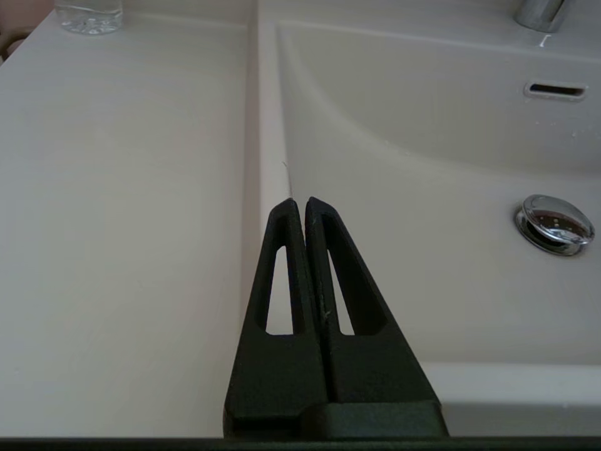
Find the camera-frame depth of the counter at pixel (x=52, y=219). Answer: 9.4 inches
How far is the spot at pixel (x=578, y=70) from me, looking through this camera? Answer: 16.6 inches
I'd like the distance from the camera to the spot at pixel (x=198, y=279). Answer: 9.2 inches
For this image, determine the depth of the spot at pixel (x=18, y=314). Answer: 7.7 inches
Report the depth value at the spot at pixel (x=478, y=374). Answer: 5.8 inches
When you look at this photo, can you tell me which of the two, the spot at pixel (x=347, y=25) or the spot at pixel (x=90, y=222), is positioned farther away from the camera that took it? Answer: the spot at pixel (x=347, y=25)
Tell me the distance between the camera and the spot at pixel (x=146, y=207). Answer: 10.3 inches
